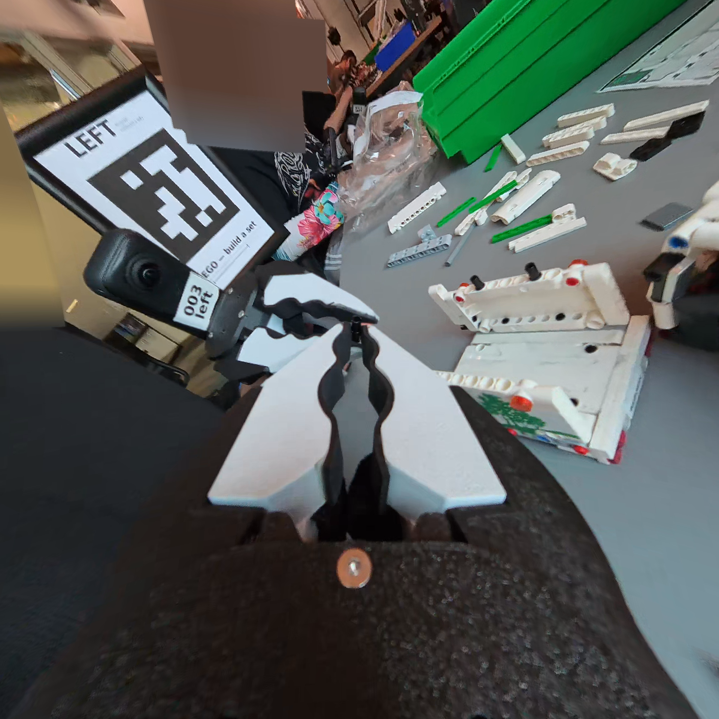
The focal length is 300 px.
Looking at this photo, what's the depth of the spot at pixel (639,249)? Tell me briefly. About 18.5 centimeters.
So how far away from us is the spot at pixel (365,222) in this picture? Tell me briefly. It's about 51.7 centimeters away.
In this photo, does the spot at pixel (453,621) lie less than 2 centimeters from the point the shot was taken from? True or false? false
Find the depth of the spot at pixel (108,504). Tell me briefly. Approximately 20.7 centimeters.
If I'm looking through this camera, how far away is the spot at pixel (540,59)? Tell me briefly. That's 33.1 centimeters.
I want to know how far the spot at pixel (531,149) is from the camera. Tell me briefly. I'd say 33.1 centimeters.
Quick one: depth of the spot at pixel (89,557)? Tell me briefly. Roughly 18.3 centimeters.
